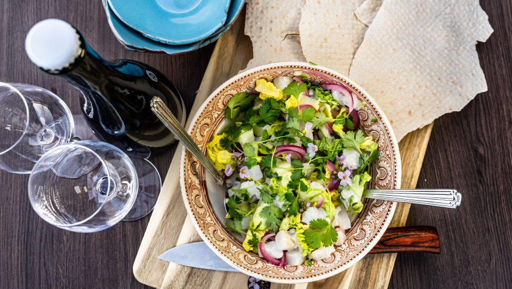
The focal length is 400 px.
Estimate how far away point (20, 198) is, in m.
0.584
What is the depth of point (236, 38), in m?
0.542
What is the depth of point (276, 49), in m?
0.523
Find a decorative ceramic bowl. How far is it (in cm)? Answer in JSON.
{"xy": [214, 196], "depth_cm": 47.6}
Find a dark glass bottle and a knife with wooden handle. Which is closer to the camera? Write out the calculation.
Dark glass bottle: pixel (123, 101), depth ~ 42.3 cm
Knife with wooden handle: pixel (385, 245), depth ~ 50.5 cm
Compare the depths: 42.3 < 50.5
Closer: dark glass bottle
